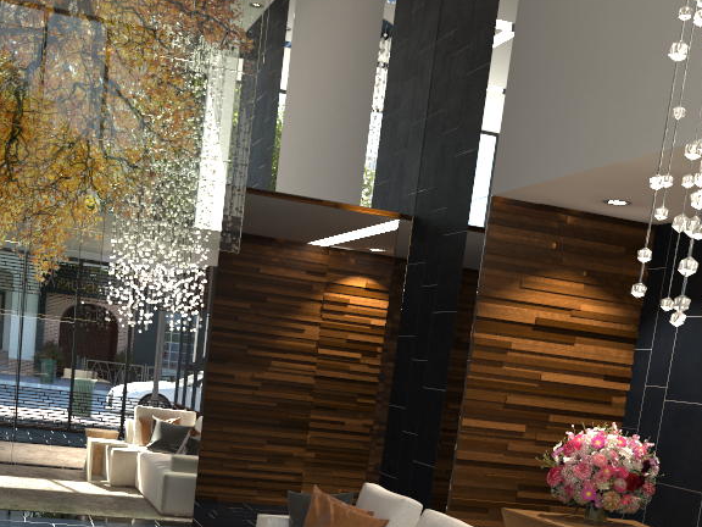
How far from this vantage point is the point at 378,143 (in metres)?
8.71

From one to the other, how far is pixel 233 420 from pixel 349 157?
12.1ft

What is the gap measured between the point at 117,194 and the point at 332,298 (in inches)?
186

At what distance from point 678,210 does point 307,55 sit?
302 centimetres

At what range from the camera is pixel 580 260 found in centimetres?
769

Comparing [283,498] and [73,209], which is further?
[283,498]

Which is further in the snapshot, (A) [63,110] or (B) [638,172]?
(A) [63,110]

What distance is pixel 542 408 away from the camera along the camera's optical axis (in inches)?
297

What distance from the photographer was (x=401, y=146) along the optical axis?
877cm

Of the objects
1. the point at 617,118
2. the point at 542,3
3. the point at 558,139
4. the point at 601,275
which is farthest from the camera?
the point at 601,275

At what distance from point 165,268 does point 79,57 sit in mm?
1658

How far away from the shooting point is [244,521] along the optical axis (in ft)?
32.2

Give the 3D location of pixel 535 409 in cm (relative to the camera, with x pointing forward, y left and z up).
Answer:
(753, -132, -101)

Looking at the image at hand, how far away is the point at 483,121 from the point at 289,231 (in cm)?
333

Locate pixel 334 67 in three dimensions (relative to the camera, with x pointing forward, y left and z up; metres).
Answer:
(8.62, 0.13, 1.41)

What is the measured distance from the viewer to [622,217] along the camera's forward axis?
25.4 feet

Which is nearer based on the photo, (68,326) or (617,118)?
(617,118)

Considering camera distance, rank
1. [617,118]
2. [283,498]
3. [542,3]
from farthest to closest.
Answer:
1. [283,498]
2. [542,3]
3. [617,118]

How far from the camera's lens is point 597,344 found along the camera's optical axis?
771cm

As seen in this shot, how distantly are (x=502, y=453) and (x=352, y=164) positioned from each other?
2599 mm

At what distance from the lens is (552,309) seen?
24.9 feet

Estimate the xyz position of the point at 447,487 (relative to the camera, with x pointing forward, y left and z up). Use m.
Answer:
(7.32, -0.69, -1.54)

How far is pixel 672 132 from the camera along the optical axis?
564cm
